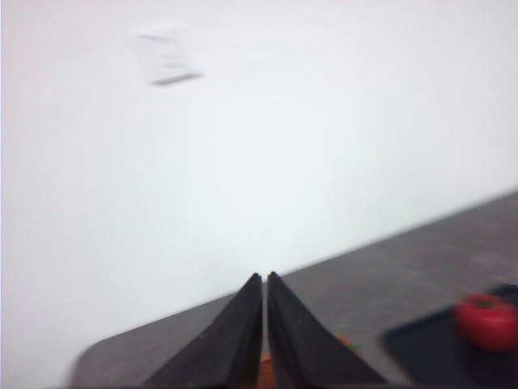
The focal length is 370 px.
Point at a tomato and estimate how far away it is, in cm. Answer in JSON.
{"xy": [486, 322], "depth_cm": 51.4}
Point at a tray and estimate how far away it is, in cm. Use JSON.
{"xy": [429, 356], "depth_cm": 54.7}
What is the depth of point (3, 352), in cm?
69.7
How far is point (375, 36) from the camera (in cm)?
78.8
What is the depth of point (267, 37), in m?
0.726
